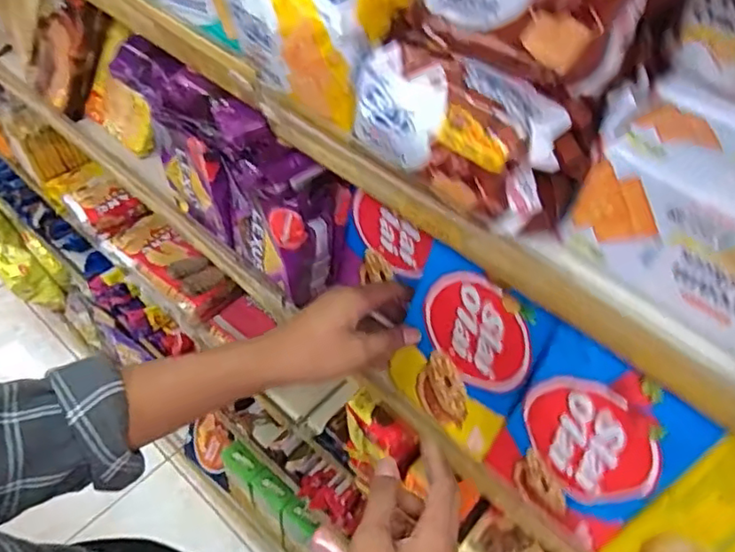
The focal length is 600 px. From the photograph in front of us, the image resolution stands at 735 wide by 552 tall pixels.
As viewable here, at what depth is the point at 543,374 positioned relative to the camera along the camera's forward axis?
41.4 cm

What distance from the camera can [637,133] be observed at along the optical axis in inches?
11.28

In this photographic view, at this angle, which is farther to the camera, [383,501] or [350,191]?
[350,191]

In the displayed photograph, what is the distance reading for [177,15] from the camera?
0.462 m

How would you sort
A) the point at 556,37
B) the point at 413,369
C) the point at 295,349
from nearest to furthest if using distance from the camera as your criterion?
the point at 556,37 < the point at 295,349 < the point at 413,369

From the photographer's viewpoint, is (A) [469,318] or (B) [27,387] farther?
(A) [469,318]

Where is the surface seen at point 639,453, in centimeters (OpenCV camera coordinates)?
(17.8, 11.6, 38.5)

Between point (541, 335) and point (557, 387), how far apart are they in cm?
3.7

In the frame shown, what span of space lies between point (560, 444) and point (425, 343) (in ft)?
0.456

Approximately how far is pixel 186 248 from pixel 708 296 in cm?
72.1

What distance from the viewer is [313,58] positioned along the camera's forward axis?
348mm

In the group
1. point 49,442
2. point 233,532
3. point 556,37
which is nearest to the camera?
point 556,37

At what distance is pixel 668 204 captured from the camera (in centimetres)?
27.7

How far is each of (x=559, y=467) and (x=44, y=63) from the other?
0.772 m

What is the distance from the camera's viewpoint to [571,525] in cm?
45.5

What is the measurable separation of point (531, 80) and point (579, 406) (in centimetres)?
21.7

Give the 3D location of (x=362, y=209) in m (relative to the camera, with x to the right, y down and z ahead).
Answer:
(-0.005, -0.061, 0.553)

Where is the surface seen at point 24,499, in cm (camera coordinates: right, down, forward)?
(-21.7, 14.1, 38.6)

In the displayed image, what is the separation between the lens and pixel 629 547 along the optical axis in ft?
1.416

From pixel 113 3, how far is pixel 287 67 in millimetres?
239

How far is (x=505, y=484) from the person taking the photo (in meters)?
0.489

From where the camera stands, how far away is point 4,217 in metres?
1.576

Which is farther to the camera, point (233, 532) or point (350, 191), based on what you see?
point (233, 532)
